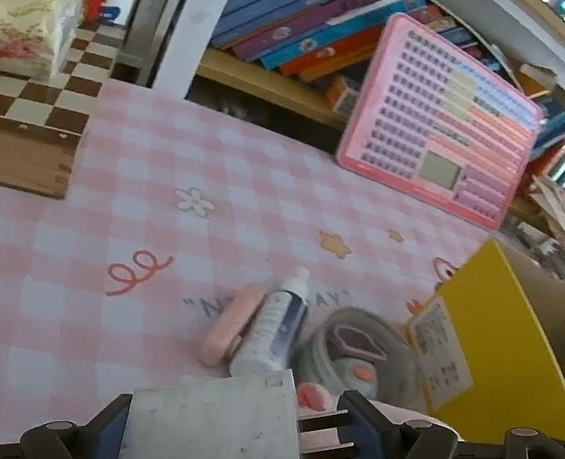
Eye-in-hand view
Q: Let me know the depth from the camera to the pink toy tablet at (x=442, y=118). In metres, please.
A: 0.623
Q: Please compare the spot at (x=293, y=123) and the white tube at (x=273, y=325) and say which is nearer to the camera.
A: white tube at (x=273, y=325)
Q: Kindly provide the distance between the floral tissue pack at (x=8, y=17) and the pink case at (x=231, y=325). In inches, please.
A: 11.0
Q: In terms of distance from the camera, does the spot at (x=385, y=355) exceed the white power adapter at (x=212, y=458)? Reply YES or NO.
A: YES
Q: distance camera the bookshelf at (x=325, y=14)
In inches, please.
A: 22.9
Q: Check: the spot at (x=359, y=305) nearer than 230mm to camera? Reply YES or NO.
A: NO
